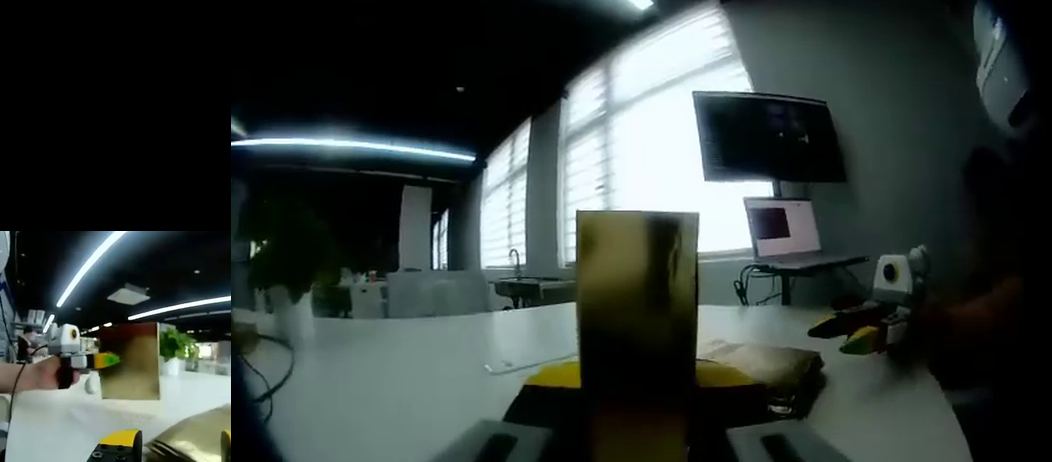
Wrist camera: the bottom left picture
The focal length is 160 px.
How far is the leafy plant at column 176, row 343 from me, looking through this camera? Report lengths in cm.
Approximately 92.7cm.
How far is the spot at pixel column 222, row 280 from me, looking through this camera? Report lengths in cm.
Approximately 295.2cm.
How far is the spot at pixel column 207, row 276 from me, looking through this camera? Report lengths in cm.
Approximately 301.3cm.
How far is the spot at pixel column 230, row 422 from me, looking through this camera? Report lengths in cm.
Approximately 15.3cm.
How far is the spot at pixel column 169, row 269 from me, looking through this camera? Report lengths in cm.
Approximately 318.3cm.
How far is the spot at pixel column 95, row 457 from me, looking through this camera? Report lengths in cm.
Approximately 7.4cm.
